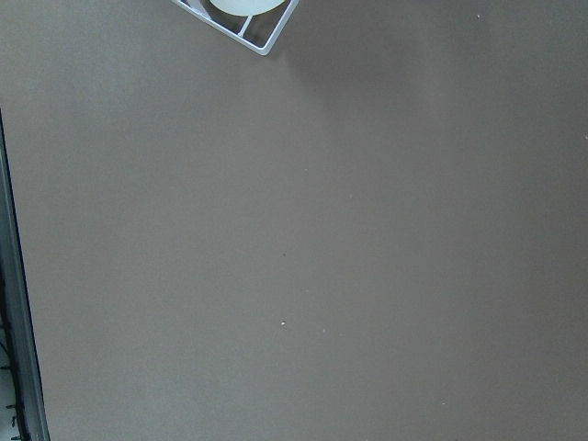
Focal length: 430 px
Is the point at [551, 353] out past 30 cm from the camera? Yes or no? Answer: Yes.
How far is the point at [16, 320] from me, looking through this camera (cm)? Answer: Depth: 41.9 cm.
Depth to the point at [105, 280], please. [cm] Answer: Estimated at 41.0 cm.
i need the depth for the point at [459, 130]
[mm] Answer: The point at [459, 130] sits about 372 mm away.
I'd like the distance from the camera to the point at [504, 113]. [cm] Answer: The point at [504, 113] sits about 36.8 cm away.
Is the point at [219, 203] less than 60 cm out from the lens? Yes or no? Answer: Yes.
